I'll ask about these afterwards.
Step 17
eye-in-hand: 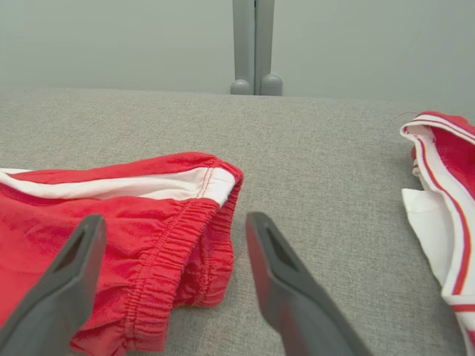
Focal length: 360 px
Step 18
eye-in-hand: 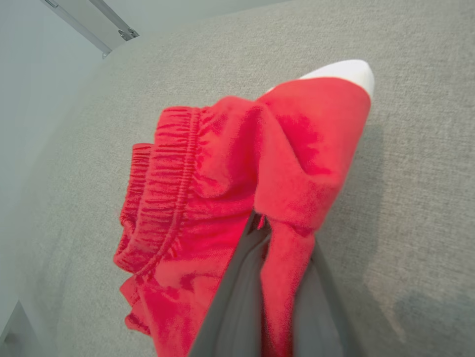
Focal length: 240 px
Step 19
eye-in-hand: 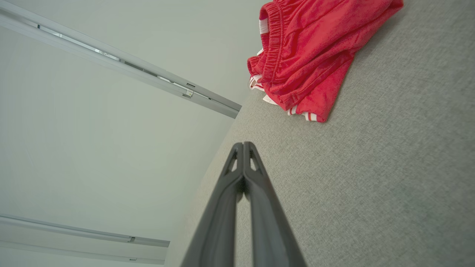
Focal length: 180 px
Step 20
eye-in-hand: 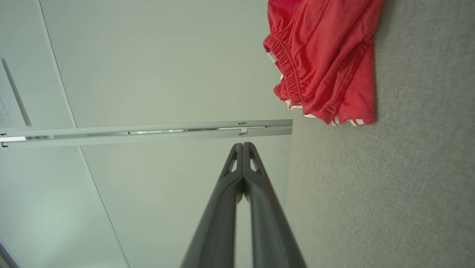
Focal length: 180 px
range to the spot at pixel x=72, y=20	48.6cm
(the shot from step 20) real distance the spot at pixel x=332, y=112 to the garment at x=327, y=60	5.1cm
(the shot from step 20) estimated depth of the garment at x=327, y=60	17.3cm
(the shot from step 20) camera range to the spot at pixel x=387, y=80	13.2cm
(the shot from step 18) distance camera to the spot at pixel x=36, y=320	26.3cm
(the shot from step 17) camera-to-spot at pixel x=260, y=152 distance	30.4cm
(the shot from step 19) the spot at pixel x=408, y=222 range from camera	11.2cm
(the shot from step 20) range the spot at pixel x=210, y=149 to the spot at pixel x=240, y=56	35.1cm
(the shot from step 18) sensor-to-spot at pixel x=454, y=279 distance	9.4cm
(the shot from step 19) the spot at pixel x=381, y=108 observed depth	14.3cm
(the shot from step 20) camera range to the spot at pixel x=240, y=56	58.7cm
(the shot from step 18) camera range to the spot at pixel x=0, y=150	74.3cm
